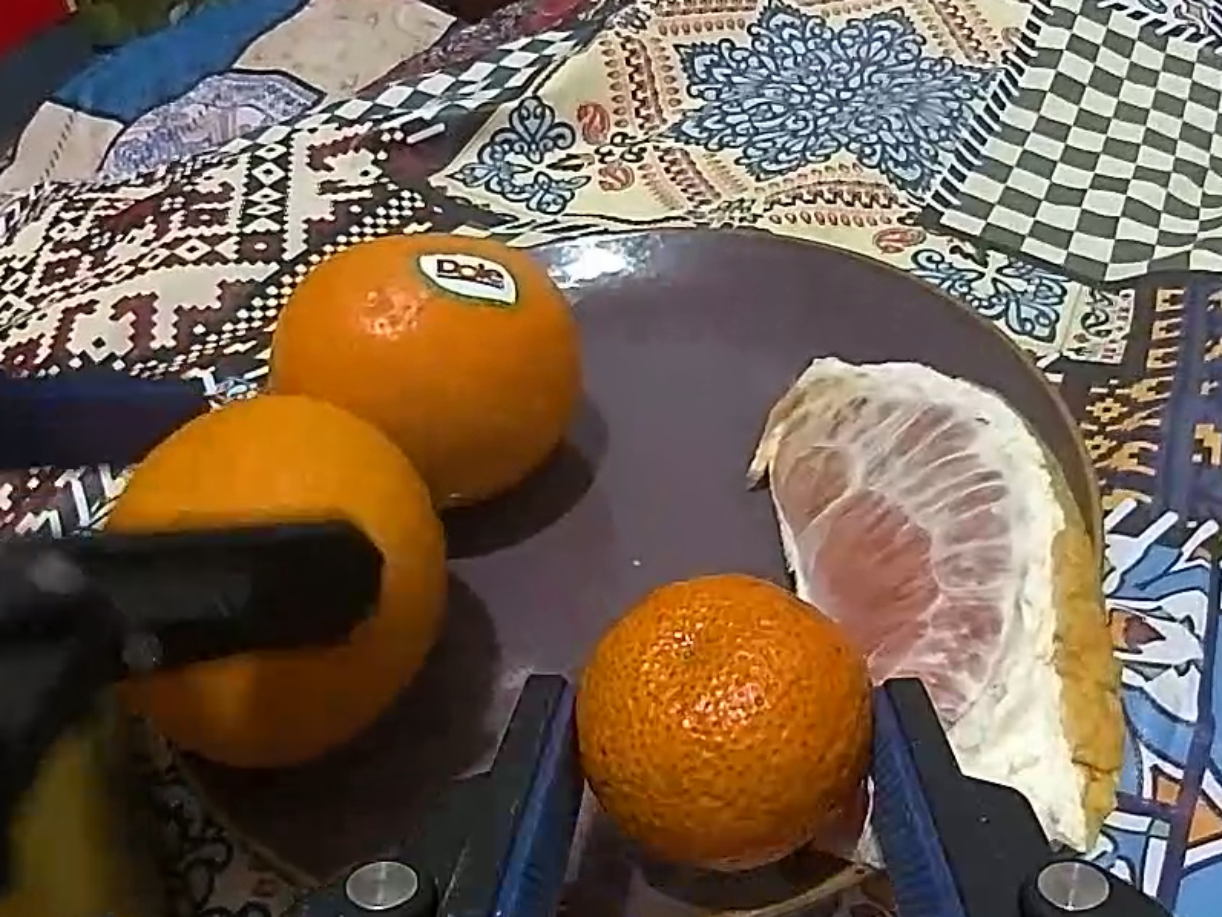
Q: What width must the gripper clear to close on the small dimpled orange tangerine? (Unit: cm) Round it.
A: 4
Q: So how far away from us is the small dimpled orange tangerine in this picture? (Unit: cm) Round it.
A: 11
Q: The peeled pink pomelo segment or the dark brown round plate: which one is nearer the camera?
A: peeled pink pomelo segment
